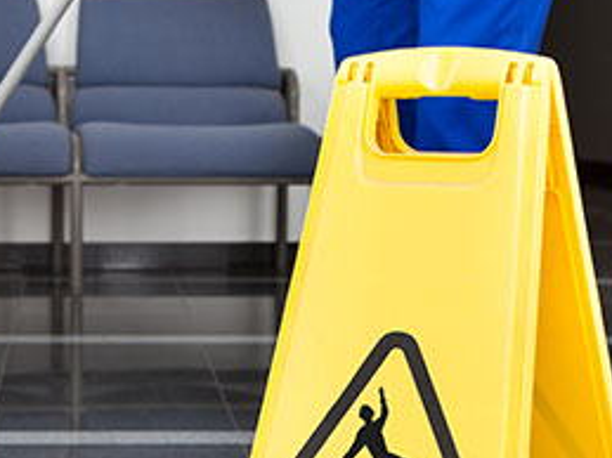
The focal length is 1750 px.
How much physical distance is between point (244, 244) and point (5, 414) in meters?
2.35

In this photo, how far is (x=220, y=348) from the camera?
3.61 metres

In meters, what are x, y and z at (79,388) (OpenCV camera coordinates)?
(-0.41, 0.29, 3.12)

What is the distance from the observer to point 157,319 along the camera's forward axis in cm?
403

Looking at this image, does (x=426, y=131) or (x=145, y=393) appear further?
(x=145, y=393)

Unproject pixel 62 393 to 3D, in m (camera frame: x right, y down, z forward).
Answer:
(-0.43, 0.29, 3.07)

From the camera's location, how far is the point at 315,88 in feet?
17.1

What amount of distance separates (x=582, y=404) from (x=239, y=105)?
11.3 feet

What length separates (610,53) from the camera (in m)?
9.61

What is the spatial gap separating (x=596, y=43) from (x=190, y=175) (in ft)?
18.8

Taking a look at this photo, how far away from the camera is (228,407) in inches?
117

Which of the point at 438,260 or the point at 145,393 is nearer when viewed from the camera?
the point at 438,260

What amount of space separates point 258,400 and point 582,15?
7.38m

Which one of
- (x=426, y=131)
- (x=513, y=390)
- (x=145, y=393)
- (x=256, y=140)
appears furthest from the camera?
(x=256, y=140)

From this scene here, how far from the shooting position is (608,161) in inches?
378

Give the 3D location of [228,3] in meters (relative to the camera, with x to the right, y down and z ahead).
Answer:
(-0.22, -0.64, 5.00)

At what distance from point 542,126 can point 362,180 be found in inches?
6.1

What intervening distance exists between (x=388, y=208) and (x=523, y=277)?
13 centimetres

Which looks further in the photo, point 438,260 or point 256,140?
point 256,140

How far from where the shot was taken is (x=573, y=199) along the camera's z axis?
4.77 ft

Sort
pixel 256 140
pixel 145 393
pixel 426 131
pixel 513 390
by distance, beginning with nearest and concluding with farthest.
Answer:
1. pixel 513 390
2. pixel 426 131
3. pixel 145 393
4. pixel 256 140

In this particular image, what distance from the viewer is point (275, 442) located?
1.45 metres

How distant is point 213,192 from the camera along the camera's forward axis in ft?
16.9
